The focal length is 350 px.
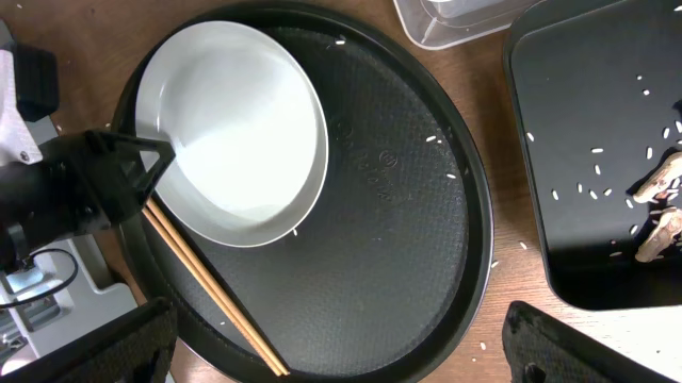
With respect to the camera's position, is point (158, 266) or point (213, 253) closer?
point (213, 253)

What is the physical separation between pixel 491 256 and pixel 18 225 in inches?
11.85

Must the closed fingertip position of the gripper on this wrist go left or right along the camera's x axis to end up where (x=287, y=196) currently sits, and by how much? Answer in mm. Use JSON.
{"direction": "left", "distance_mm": 44}

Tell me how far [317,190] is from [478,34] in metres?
0.159

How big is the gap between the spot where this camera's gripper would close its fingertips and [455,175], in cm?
18.6

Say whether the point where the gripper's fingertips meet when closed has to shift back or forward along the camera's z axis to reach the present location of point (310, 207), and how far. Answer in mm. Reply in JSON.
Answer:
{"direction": "forward", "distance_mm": 188}

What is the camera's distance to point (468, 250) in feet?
0.858

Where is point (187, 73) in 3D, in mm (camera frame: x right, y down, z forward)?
(-132, -102, 300)

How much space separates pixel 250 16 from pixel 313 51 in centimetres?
5.7

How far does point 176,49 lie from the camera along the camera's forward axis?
0.286 meters

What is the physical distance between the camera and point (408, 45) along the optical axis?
0.804 ft

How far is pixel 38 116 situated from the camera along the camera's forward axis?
0.233m

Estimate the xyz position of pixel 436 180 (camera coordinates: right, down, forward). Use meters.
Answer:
(0.073, -0.008, 0.258)

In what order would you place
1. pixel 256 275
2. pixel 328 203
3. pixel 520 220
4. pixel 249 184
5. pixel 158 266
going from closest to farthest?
pixel 520 220 → pixel 328 203 → pixel 249 184 → pixel 256 275 → pixel 158 266

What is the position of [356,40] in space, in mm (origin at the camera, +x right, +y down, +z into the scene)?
(13, -108, 248)

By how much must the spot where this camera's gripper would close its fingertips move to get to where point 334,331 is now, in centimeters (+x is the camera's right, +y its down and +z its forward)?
(-0.3, 9.7, 22.8)

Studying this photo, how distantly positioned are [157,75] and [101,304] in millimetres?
251

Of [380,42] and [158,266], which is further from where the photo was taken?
[158,266]

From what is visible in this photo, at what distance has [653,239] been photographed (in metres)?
0.223

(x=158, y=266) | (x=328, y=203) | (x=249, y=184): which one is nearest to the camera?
(x=328, y=203)

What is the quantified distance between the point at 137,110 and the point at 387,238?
0.246 metres

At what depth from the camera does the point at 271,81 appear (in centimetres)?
28.0

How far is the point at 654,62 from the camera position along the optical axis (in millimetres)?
204

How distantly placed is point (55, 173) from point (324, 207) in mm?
189

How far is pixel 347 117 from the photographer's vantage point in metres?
0.269

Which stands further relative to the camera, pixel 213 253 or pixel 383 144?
pixel 213 253

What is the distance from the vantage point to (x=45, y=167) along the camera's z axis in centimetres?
22.4
